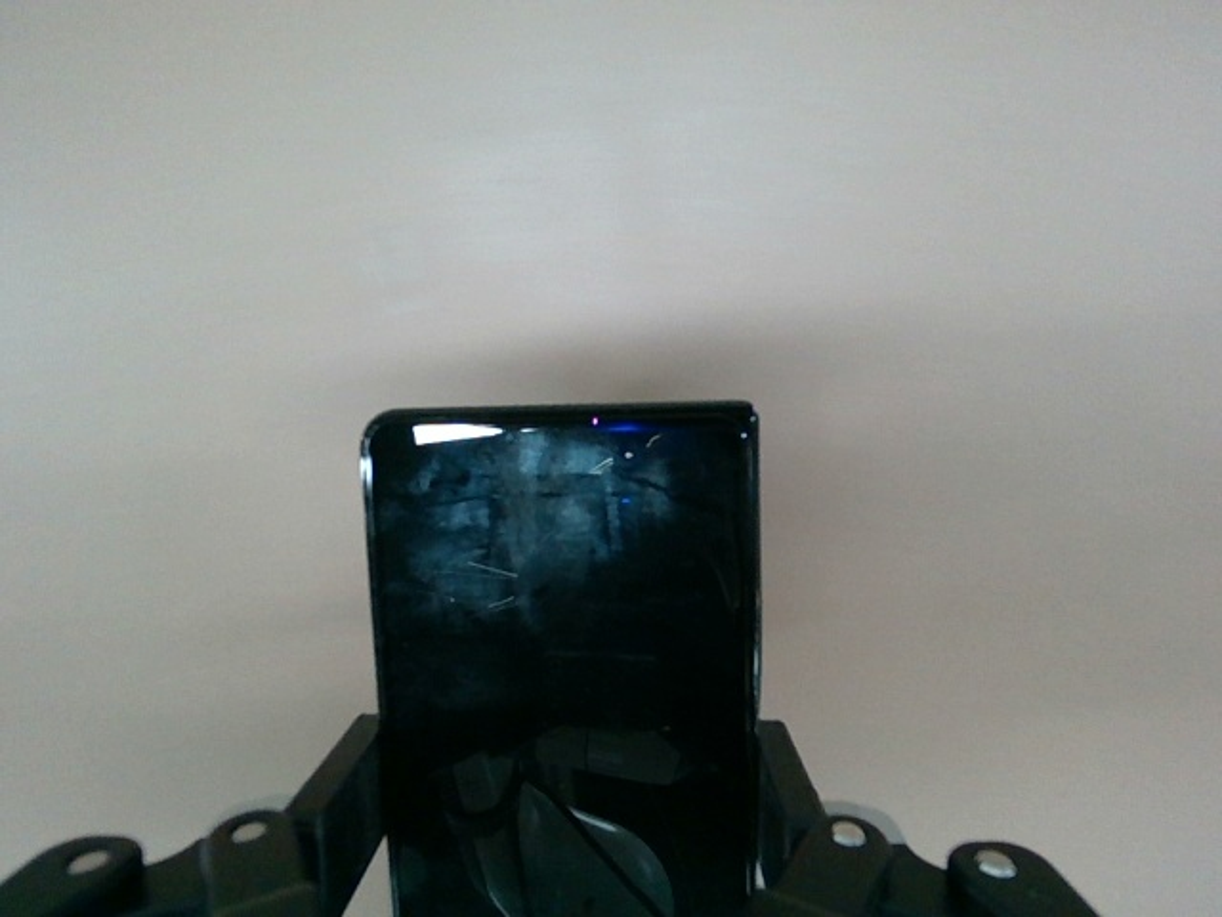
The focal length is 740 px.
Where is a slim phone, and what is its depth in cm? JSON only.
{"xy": [566, 553], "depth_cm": 13.1}
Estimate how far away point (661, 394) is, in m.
0.285
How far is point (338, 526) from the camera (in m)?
0.300
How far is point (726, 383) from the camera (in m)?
0.283
